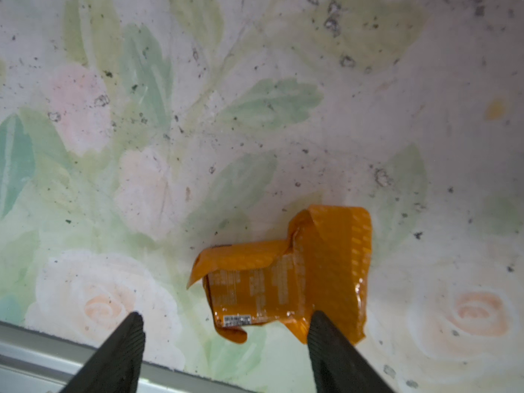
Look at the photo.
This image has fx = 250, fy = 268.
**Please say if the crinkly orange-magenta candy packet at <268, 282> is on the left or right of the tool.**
right

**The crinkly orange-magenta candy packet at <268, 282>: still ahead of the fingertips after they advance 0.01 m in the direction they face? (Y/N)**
Y

